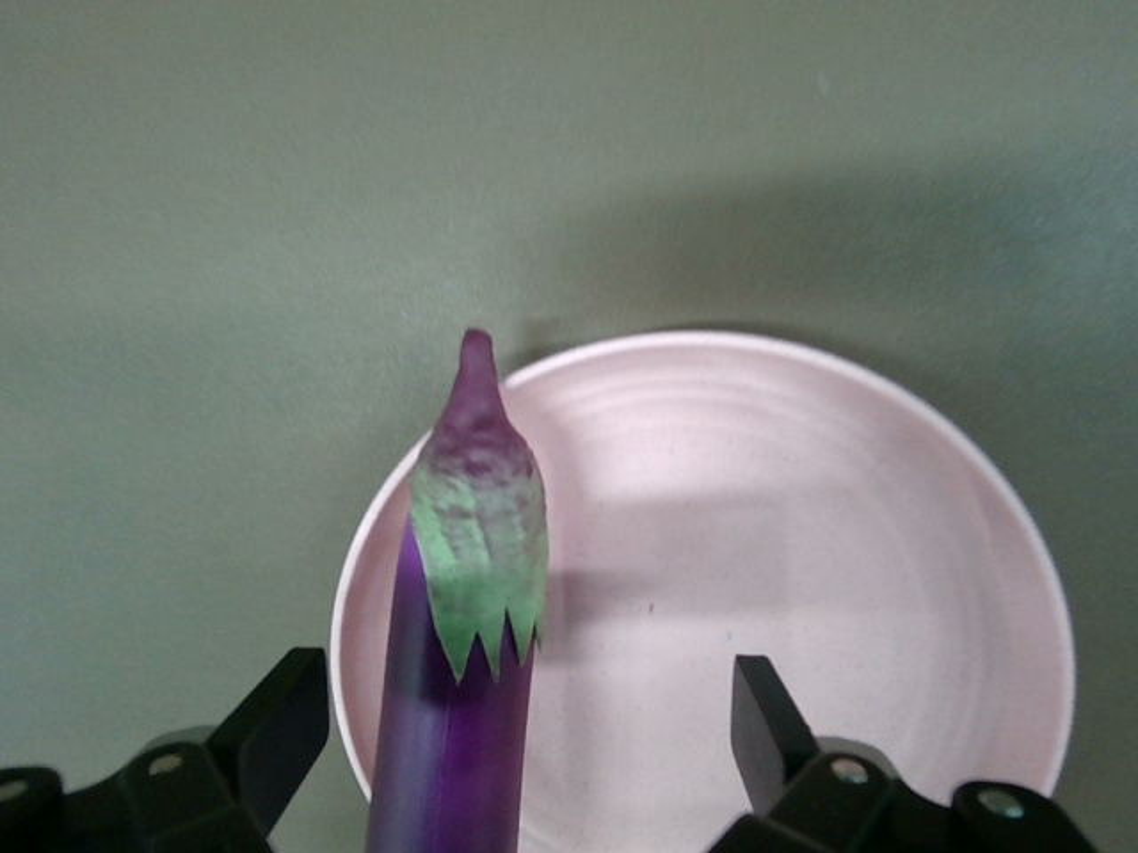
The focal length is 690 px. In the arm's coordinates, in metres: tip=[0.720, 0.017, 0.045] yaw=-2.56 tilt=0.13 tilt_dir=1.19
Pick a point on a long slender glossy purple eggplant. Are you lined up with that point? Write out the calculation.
Long slender glossy purple eggplant: pixel (468, 603)
Spot straight below the gripper: (531, 693)
Offset right in the picture ≈ -0.013 m
Offset up in the picture ≈ 0.026 m
Picture right, in the arm's axes = (cos(yaw), sin(yaw)) = (cos(-2.56), sin(-2.56)) = (-0.836, -0.549)
Picture up, in the arm's axes = (-sin(yaw), cos(yaw)) = (0.549, -0.836)
Move = offset right * picture right + offset up * picture up = -0.013 * (-0.836, -0.549) + 0.026 * (0.549, -0.836) = (0.025, -0.015) m
New position = tip + move = (0.720, 0.017) + (0.025, -0.015) = (0.745, 0.002) m
Length of the move = sqrt(0.025^2 + (-0.015)^2) = 0.029 m
Lined up (within 0.02 m)? 0.029 >= 0.02, so no
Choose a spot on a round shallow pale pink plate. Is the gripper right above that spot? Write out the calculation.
Round shallow pale pink plate: pixel (756, 498)
Spot straight below the gripper: (531, 693)
Offset right in the picture ≈ 0.058 m
Offset up in the picture ≈ 0.037 m
Picture right, in the arm's axes = (cos(yaw), sin(yaw)) = (cos(-2.56), sin(-2.56)) = (-0.836, -0.549)
Picture up, in the arm's axes = (-sin(yaw), cos(yaw)) = (0.549, -0.836)
Move = offset right * picture right + offset up * picture up = 0.058 * (-0.836, -0.549) + 0.037 * (0.549, -0.836) = (-0.028, -0.063) m
New position = tip + move = (0.720, 0.017) + (-0.028, -0.063) = (0.692, -0.046) m
Length of the move = sqrt((-0.028)^2 + (-0.063)^2) = 0.069 m
Lined up (within 0.02 m)? 0.069 >= 0.02, so no
